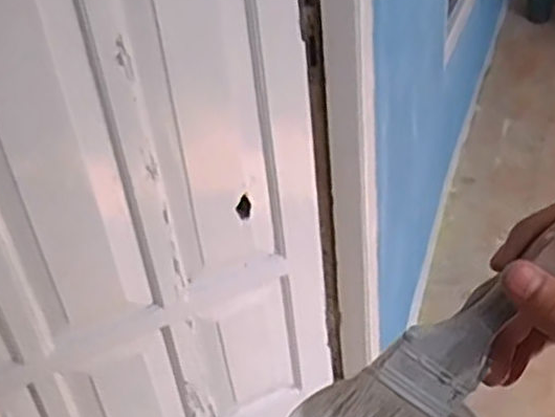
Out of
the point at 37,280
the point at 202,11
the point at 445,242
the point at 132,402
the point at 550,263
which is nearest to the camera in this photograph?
the point at 550,263

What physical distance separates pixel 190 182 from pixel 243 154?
0.096 m

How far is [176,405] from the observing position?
138.6cm

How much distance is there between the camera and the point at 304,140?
120.2 centimetres

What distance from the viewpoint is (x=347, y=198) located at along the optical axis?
1308 mm

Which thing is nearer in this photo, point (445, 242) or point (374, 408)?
point (374, 408)

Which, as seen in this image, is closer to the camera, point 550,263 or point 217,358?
point 550,263

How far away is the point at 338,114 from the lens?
3.947ft

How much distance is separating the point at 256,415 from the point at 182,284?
403 millimetres

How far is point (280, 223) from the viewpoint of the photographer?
1.278 metres

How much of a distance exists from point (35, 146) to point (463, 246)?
5.401 feet

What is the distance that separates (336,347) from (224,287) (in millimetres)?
329

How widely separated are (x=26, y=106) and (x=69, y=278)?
29.0 centimetres

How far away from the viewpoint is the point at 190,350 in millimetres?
1332

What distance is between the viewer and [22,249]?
107.8 cm

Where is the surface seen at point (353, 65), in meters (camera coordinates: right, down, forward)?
(0.120, -0.225, 1.157)

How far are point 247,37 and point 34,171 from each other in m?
0.351

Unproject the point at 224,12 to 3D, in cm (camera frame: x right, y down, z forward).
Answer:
(-7.3, -27.2, 102.6)

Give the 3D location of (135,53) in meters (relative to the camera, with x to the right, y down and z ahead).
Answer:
(-0.189, -0.206, 0.997)

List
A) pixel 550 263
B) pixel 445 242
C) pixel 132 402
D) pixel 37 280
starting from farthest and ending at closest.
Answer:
pixel 445 242 > pixel 132 402 > pixel 37 280 > pixel 550 263

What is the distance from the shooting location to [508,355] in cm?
36.5

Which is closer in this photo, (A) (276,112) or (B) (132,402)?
(A) (276,112)

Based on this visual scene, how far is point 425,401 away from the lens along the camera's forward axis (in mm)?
372
